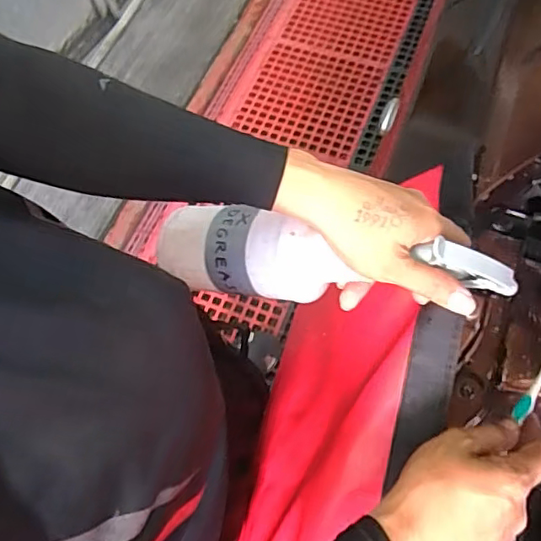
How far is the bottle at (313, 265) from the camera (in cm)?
46.2
